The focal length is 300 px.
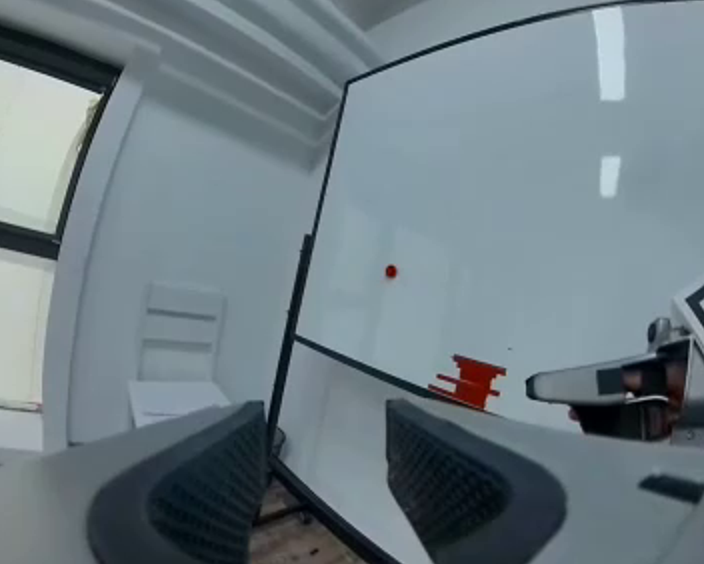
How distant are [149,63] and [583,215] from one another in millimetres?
1544

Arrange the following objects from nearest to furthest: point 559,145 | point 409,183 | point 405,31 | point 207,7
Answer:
point 559,145 → point 409,183 → point 207,7 → point 405,31

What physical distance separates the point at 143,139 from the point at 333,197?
85.4cm

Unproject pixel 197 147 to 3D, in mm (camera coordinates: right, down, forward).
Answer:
(-681, -591, 1155)

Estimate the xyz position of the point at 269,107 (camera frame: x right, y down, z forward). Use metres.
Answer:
(-0.422, -0.902, 1.373)

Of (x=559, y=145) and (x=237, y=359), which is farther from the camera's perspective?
(x=237, y=359)

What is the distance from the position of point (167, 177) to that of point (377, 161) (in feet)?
2.934

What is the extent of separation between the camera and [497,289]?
1.848ft

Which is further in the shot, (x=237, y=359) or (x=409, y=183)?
(x=237, y=359)

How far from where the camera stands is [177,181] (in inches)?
44.14

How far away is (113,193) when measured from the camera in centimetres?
94.7

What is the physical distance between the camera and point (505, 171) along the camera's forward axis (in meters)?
0.575

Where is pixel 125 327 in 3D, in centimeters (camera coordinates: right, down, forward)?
(-91.4, 19.9, 104.2)

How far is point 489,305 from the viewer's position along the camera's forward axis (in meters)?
0.569

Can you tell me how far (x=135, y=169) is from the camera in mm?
989

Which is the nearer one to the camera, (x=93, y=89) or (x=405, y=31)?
(x=93, y=89)

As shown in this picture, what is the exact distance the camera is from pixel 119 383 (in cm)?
103.7

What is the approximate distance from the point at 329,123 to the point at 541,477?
1.840 meters

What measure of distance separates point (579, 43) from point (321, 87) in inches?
50.24

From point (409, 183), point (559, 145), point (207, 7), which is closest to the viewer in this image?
point (559, 145)

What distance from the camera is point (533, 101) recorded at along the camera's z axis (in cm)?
54.1

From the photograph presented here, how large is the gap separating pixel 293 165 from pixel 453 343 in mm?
1298

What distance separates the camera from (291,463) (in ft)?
4.354
